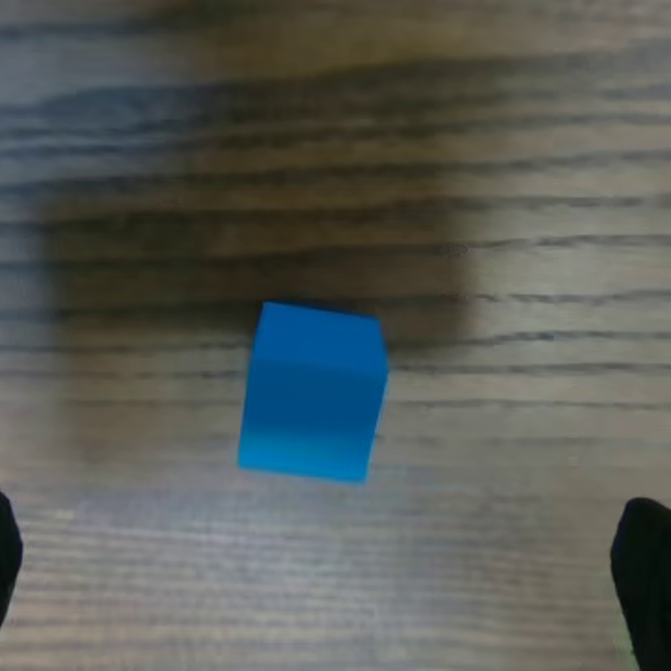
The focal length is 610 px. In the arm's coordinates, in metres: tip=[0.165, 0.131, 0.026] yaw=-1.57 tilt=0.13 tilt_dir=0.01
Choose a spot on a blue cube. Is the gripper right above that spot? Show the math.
Blue cube: at (314, 394)
Where the gripper would land: (315, 476)
Error right in the picture ≈ -0.001 m
Error up in the picture ≈ 0.016 m
Picture right, in the arm's axes = (cos(yaw), sin(yaw)) = (cos(-1.57), sin(-1.57)) = (0.001, -1.000)
Picture up, in the arm's axes = (-sin(yaw), cos(yaw)) = (1.000, 0.001)
Move = error right · picture right + error up · picture up = -0.001 · (0.001, -1.000) + 0.016 · (1.000, 0.001) = (0.016, 0.001) m
New position = tip + move = (0.165, 0.131) + (0.016, 0.001) = (0.181, 0.132) m
Distance to move = √(0.016² + 0.001²) = 0.016 m
Lined up (within 0.02 m)? 0.016 < 0.02, so yes
